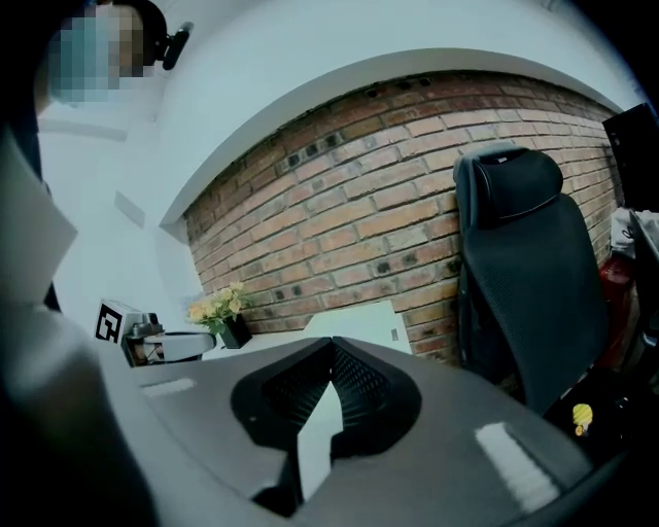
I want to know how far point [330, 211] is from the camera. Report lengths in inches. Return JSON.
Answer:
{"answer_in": 17.4}
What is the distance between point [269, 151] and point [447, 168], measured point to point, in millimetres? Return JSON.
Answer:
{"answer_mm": 566}
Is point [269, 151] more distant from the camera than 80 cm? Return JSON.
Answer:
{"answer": false}
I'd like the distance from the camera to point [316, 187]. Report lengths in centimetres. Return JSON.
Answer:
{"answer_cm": 44.1}
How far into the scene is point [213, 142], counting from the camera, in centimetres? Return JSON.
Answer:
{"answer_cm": 35.1}
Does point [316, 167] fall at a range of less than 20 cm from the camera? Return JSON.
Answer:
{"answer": false}
